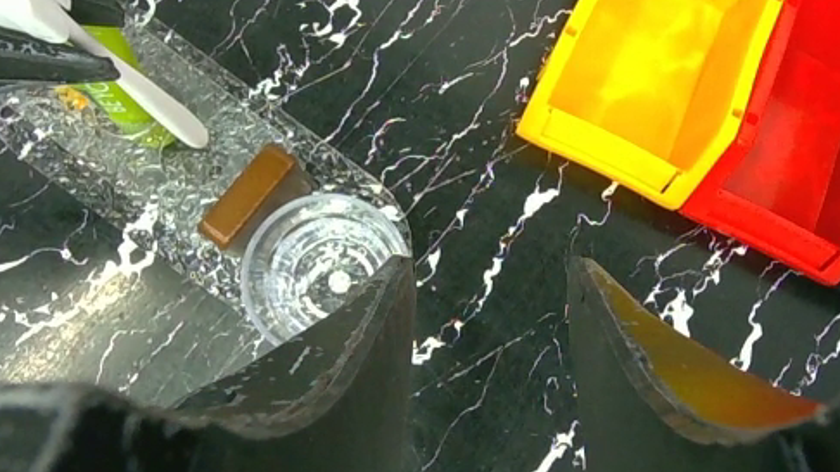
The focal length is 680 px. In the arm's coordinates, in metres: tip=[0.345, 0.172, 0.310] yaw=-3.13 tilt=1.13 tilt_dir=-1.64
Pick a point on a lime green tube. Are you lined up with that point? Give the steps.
Lime green tube: at (140, 130)
Going straight down, the gripper lands at: (424, 333)
Offset right in the image ≈ -0.158 m
Offset up in the image ≈ 0.102 m
Image right, in the arm's axes = (cos(yaw), sin(yaw)) = (cos(-3.13), sin(-3.13)) = (-1.000, -0.012)
Image up, in the arm's axes = (-sin(yaw), cos(yaw)) = (0.012, -1.000)
Move = offset right × image right + offset up × image up = -0.158 × (-1.000, -0.012) + 0.102 × (0.012, -1.000) = (0.159, -0.100) m
Goal = tip + move = (0.345, 0.172) + (0.159, -0.100) = (0.504, 0.072) m
Distance to move = √(0.159² + (-0.100)²) = 0.188 m
Lined up (within 0.02 m)? 0.188 ≥ 0.02, so no
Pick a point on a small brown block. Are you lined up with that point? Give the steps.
Small brown block: at (272, 180)
Going straight down, the gripper lands at: (424, 333)
Offset right in the image ≈ -0.085 m
Offset up in the image ≈ 0.074 m
Image right, in the arm's axes = (cos(yaw), sin(yaw)) = (cos(-3.13), sin(-3.13)) = (-1.000, -0.012)
Image up, in the arm's axes = (-sin(yaw), cos(yaw)) = (0.012, -1.000)
Move = offset right × image right + offset up × image up = -0.085 × (-1.000, -0.012) + 0.074 × (0.012, -1.000) = (0.086, -0.073) m
Goal = tip + move = (0.345, 0.172) + (0.086, -0.073) = (0.431, 0.099) m
Distance to move = √(0.086² + (-0.073)²) = 0.113 m
Lined up (within 0.02 m)? 0.113 ≥ 0.02, so no
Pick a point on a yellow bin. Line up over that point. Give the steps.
Yellow bin: at (640, 99)
Going straight down, the gripper lands at: (424, 333)
Offset right in the image ≈ 0.150 m
Offset up in the image ≈ 0.165 m
Image right, in the arm's axes = (cos(yaw), sin(yaw)) = (cos(-3.13), sin(-3.13)) = (-1.000, -0.012)
Image up, in the arm's axes = (-sin(yaw), cos(yaw)) = (0.012, -1.000)
Move = offset right × image right + offset up × image up = 0.150 × (-1.000, -0.012) + 0.165 × (0.012, -1.000) = (-0.148, -0.167) m
Goal = tip + move = (0.345, 0.172) + (-0.148, -0.167) = (0.197, 0.005) m
Distance to move = √((-0.148)² + (-0.167)²) = 0.223 m
Already lined up (within 0.02 m)? 0.223 ≥ 0.02, so no
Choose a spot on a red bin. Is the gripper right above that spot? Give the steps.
Red bin: at (813, 185)
Going straight down, the gripper lands at: (424, 333)
Offset right in the image ≈ 0.282 m
Offset up in the image ≈ 0.107 m
Image right, in the arm's axes = (cos(yaw), sin(yaw)) = (cos(-3.13), sin(-3.13)) = (-1.000, -0.012)
Image up, in the arm's axes = (-sin(yaw), cos(yaw)) = (0.012, -1.000)
Move = offset right × image right + offset up × image up = 0.282 × (-1.000, -0.012) + 0.107 × (0.012, -1.000) = (-0.281, -0.110) m
Goal = tip + move = (0.345, 0.172) + (-0.281, -0.110) = (0.064, 0.062) m
Distance to move = √((-0.281)² + (-0.110)²) = 0.302 m
Lined up (within 0.02 m)? 0.302 ≥ 0.02, so no
